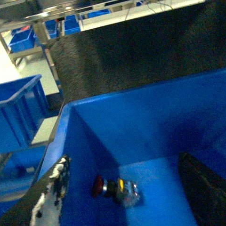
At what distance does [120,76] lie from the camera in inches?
13.24

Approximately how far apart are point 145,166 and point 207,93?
18.8 cm

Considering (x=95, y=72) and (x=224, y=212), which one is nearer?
(x=224, y=212)

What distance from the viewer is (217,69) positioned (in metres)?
0.341

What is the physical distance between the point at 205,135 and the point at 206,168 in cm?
34.4

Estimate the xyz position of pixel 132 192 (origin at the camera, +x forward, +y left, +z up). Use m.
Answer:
(0.311, -0.032, -0.132)

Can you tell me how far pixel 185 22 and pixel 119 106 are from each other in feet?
0.563

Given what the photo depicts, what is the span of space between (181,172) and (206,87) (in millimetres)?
288

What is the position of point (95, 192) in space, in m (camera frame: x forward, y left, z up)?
(0.317, 0.030, -0.134)

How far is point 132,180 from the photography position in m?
0.374

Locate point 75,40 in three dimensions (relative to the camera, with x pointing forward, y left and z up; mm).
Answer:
(307, 61, 118)

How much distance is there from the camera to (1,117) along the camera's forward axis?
527 millimetres

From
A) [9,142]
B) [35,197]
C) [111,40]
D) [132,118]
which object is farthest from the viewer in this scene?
[9,142]

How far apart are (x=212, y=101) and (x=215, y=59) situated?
7.5 centimetres

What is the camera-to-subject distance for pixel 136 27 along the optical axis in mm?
304

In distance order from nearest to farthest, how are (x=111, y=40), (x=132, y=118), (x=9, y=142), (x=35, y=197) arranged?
1. (x=35, y=197)
2. (x=111, y=40)
3. (x=132, y=118)
4. (x=9, y=142)

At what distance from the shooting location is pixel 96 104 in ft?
1.101

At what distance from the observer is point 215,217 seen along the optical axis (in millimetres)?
71

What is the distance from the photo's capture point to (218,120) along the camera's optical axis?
1.237ft

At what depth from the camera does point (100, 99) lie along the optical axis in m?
0.332

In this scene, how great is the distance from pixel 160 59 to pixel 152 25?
5.7 centimetres

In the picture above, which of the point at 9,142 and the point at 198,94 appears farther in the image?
the point at 9,142

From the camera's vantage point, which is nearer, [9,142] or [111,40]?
[111,40]
